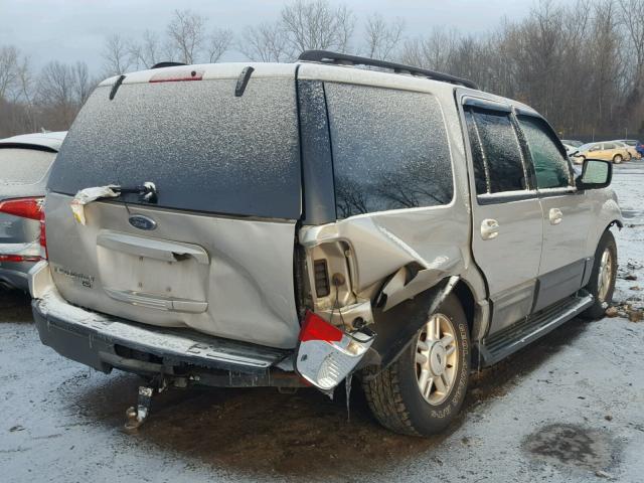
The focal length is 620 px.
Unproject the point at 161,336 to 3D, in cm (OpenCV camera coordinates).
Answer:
(-79, 47, 308)

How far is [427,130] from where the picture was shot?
352 cm

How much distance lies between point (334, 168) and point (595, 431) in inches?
87.0

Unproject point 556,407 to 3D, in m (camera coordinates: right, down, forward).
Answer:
(1.47, 1.04, 3.90)

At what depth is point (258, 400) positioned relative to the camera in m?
3.92

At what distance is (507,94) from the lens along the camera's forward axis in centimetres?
6594

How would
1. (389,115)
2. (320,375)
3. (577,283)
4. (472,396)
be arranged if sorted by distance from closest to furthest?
(320,375) < (389,115) < (472,396) < (577,283)

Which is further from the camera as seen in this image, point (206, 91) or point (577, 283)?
point (577, 283)

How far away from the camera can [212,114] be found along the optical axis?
3.02m

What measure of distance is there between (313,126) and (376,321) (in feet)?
3.23

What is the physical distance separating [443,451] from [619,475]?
34.0 inches

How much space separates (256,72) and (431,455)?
7.07ft

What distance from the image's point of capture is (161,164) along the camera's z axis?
3.09m

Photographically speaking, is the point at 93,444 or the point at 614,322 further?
the point at 614,322

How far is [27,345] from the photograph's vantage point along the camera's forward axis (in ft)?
16.5

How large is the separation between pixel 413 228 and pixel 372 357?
0.72 m

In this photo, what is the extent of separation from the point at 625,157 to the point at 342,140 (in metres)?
42.9

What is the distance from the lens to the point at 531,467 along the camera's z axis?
3172 millimetres

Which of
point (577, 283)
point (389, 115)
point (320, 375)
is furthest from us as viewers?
point (577, 283)

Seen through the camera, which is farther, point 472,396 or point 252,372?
point 472,396

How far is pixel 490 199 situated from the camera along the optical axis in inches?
151

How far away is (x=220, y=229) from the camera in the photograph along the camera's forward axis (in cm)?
285

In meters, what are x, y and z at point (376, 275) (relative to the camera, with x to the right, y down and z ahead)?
(0.26, 0.16, 2.90)
